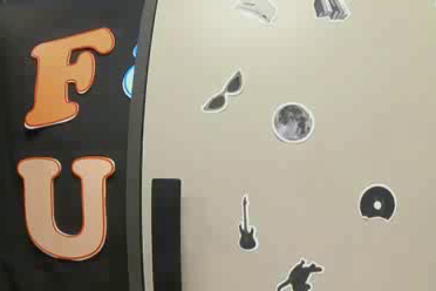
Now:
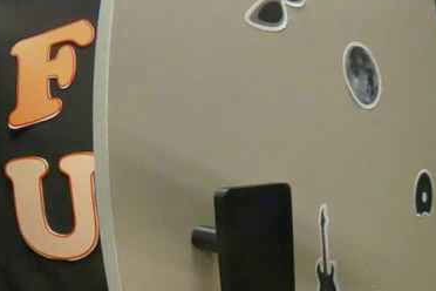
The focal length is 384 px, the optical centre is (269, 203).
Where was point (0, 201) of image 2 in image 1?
[9, 198]
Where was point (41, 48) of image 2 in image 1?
[62, 52]
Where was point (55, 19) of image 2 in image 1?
[77, 25]
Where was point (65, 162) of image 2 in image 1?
[78, 164]
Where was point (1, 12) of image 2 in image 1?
[24, 13]
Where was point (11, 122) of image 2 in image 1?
[27, 122]
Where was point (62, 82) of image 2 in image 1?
[80, 87]
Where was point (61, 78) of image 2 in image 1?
[79, 82]
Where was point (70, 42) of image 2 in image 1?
[91, 49]
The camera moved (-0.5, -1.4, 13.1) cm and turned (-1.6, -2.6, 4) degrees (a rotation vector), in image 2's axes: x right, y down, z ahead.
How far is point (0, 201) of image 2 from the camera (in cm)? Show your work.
In image 1: (9, 198)
Lens distortion: too large to triangulate
Depth: about 79.0 cm
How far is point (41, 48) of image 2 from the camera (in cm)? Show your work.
In image 1: (62, 52)
Lens distortion: too large to triangulate
Depth: about 76.1 cm
